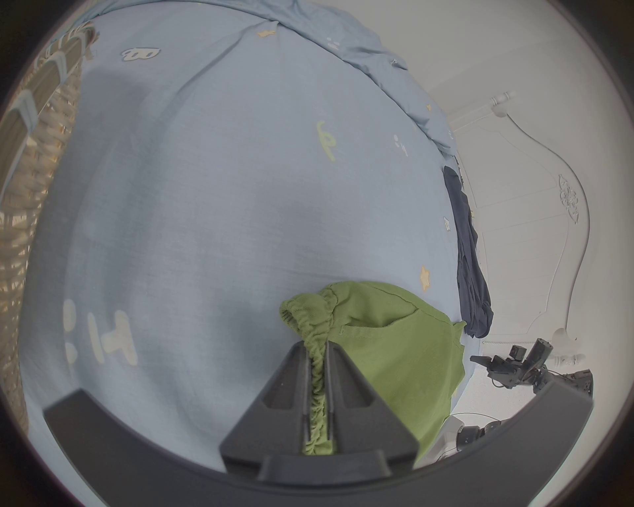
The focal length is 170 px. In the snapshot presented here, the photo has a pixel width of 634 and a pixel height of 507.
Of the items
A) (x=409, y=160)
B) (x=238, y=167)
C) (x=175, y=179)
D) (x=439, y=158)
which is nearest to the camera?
(x=175, y=179)

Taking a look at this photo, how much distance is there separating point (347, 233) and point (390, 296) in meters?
0.07

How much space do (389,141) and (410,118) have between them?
1.033 feet

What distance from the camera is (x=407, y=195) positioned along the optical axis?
233 mm

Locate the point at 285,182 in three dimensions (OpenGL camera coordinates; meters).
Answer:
(-0.023, 0.052, -0.118)

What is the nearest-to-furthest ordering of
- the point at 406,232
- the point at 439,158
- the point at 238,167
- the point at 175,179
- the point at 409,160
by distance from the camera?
the point at 175,179, the point at 238,167, the point at 406,232, the point at 409,160, the point at 439,158

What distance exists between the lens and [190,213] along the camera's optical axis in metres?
0.08

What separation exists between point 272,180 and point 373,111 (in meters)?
0.27

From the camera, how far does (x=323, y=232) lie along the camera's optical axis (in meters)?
0.13

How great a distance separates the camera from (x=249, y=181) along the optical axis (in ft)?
0.34

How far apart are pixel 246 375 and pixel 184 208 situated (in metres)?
0.10

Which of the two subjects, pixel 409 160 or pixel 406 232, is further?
pixel 409 160

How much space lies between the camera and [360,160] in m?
0.18

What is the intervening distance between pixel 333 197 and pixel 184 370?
15.9 cm

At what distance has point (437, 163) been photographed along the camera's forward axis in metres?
0.43

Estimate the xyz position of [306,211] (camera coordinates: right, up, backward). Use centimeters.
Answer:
(-0.8, 3.1, -12.4)

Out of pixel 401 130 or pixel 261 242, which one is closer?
pixel 261 242

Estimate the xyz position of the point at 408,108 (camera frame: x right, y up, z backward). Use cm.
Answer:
(26.4, 42.1, -36.5)

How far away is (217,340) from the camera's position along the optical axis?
7.8 centimetres

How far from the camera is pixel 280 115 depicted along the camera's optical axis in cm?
12.4

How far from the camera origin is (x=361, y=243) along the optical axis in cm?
15.3

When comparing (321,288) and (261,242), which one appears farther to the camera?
(321,288)

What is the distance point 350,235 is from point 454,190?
1.714 ft
